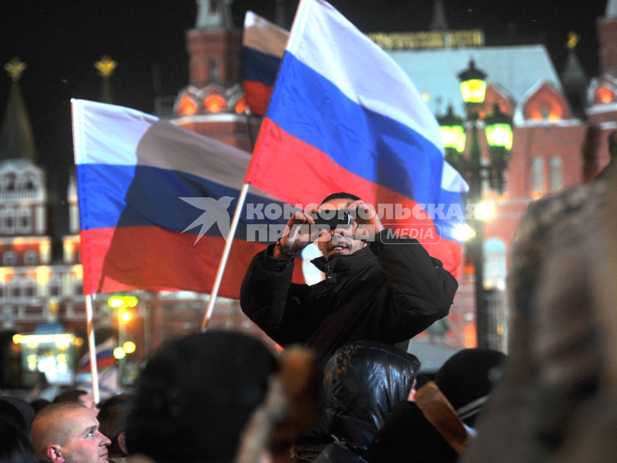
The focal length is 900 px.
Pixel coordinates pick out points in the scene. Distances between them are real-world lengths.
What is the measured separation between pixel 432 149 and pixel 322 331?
2.67m

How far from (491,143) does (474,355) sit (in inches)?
354

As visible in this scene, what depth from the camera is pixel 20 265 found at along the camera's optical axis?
2089 inches

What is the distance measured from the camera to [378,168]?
4853 mm

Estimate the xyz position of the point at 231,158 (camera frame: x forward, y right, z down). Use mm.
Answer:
(5794, -498, -468)

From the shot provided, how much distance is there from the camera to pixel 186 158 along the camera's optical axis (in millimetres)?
5730

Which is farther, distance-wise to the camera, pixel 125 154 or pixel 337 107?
pixel 125 154

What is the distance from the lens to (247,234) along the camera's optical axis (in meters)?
5.34

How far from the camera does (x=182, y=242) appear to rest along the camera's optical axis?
5.61 metres

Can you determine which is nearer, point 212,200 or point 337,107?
point 337,107

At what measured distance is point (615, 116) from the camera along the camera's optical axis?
42.0 metres

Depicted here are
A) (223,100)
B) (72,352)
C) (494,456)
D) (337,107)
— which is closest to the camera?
(494,456)

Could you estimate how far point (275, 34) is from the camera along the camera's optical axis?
647cm

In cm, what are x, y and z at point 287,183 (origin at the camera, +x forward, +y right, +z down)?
(444, -11, -24)

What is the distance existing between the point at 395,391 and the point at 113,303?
15.2 meters

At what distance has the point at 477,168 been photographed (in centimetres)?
1036

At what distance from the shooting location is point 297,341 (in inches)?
111

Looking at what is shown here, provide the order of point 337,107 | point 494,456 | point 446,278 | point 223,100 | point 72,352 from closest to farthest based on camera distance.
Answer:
point 494,456 < point 446,278 < point 337,107 < point 223,100 < point 72,352

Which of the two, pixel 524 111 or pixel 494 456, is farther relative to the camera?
pixel 524 111

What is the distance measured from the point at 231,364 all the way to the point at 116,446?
8.52 feet

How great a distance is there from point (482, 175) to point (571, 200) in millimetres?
11428

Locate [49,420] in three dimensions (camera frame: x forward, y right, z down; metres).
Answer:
(2.76, -0.79, 0.58)

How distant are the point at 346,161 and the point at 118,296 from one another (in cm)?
1374
